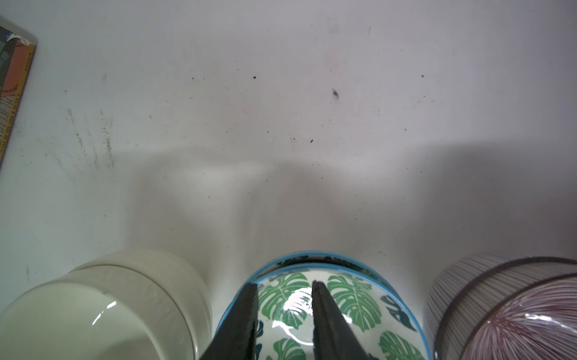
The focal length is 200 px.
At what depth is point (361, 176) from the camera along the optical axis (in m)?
0.169

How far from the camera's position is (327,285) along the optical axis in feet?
0.505

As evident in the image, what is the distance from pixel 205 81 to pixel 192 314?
0.559 feet

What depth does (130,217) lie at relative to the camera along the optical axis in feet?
0.634

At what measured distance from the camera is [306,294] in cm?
15.7

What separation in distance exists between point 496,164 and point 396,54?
0.113 m

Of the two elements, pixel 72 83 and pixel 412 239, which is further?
pixel 72 83

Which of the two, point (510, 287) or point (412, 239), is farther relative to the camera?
point (412, 239)

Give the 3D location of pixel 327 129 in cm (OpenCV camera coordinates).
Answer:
(3.6, -3.8, 17.0)

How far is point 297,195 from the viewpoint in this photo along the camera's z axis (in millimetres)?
176

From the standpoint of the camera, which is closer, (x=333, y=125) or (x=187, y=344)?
(x=187, y=344)

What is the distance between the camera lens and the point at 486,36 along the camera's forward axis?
0.506 ft

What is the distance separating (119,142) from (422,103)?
26.7 cm

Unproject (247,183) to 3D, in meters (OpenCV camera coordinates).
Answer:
(-0.033, 0.005, 0.180)

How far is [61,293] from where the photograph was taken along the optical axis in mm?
114

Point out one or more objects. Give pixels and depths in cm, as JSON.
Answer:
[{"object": "table", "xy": [281, 124], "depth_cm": 17.3}]

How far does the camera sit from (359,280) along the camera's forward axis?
0.112 metres

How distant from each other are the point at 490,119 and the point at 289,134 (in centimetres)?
15.7
